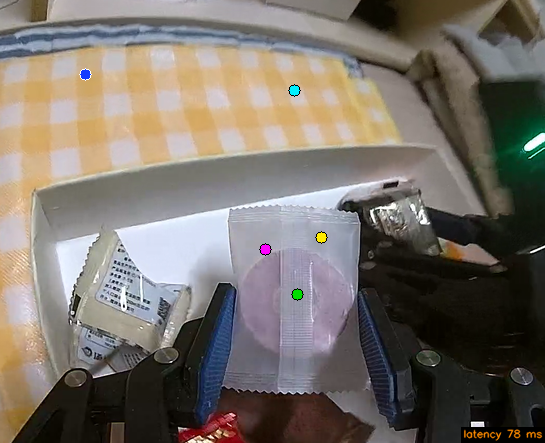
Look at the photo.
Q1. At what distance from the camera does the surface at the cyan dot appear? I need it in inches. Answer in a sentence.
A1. In camera coordinates, the surface at the cyan dot has a depth of 10.6 in.

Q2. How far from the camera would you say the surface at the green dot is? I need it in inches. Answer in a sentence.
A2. The depth of the surface at the green dot is 4.7 in.

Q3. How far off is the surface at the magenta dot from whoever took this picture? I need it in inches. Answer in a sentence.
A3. In this image, the depth of the surface at the magenta dot is roughly 4.9 in.

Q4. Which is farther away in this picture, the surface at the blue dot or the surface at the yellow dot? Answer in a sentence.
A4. Of the surface at the blue dot and the surface at the yellow dot, the more remote from the camera is the surface at the blue dot.

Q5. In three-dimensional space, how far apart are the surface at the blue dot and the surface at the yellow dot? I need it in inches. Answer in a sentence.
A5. The distance separating the surface at the blue dot and the surface at the yellow dot is roughly 7.4 in.

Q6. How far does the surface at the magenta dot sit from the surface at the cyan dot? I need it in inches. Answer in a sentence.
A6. The surface at the magenta dot lies at a distance from the surface at the cyan dot of about 7.5 in.

